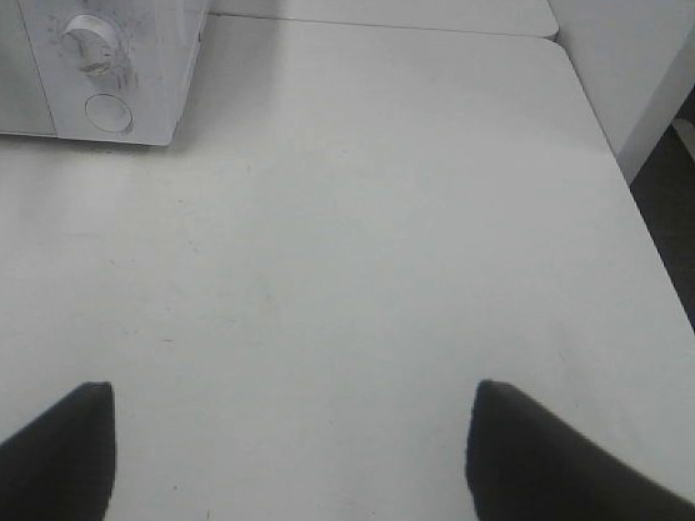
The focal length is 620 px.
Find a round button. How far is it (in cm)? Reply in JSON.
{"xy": [108, 110], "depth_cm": 48.9}
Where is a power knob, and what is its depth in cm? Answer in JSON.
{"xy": [90, 39], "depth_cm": 42.5}
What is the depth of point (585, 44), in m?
0.641
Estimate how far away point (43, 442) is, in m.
0.091
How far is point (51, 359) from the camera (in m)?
0.400
